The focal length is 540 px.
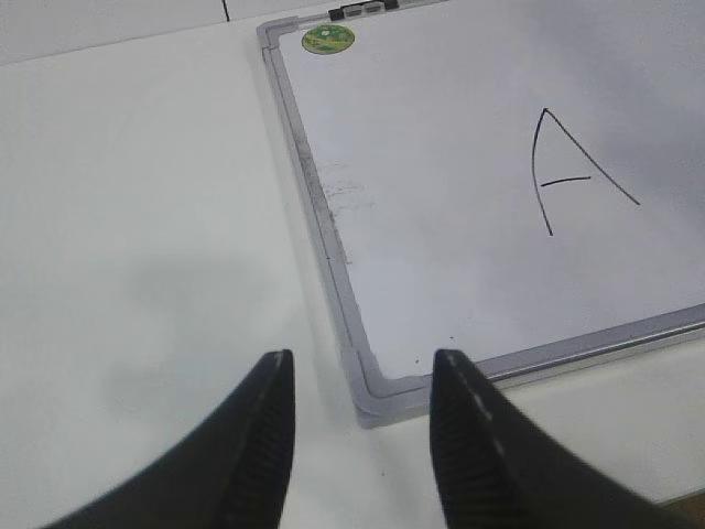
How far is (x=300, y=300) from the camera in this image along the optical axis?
0.374 m

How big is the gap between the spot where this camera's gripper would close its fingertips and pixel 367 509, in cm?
20.0

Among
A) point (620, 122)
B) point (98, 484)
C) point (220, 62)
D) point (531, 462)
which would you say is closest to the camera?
point (531, 462)

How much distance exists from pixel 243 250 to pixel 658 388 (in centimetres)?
28.5

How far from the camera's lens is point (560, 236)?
38.1 cm

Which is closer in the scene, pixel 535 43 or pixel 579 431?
pixel 579 431

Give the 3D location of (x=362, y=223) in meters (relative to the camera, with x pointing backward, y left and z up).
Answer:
(-0.402, -0.008, 0.017)

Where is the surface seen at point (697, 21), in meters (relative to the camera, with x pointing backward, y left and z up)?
(-0.532, -0.337, 0.219)

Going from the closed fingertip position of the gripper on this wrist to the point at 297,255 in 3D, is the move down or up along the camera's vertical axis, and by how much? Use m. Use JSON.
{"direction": "up", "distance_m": 0.029}

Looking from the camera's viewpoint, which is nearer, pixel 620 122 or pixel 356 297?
pixel 356 297

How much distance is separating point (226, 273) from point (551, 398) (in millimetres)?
231

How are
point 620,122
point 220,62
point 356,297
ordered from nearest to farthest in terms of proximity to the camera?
1. point 356,297
2. point 620,122
3. point 220,62

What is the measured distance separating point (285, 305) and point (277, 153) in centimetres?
15.6

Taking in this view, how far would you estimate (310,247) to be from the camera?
1.321ft

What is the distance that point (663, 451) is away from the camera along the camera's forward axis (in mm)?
300

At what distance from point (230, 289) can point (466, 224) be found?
176 millimetres

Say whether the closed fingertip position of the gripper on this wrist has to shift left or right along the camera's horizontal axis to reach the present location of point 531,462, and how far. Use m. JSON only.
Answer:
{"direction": "right", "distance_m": 0.022}

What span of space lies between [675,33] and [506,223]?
11.85 inches

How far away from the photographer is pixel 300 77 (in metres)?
0.522

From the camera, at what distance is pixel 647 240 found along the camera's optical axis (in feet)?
1.228

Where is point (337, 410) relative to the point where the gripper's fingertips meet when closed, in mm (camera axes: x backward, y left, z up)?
(-204, 12, -63)

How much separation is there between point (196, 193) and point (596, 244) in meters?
0.307

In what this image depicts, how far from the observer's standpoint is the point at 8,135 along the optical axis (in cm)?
51.1

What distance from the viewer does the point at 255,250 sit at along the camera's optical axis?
0.404m

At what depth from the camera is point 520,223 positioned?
15.40 inches

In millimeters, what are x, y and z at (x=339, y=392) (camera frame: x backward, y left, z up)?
(-331, 8, -89)

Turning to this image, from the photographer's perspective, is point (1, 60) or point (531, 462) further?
point (1, 60)
